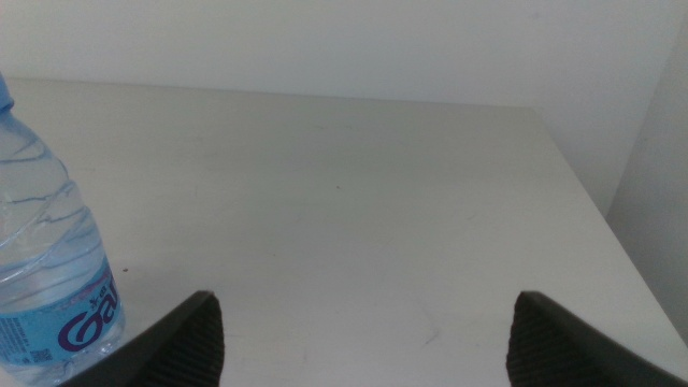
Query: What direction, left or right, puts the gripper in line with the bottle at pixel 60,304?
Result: left
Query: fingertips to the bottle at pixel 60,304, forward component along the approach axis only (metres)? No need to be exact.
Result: 0.10
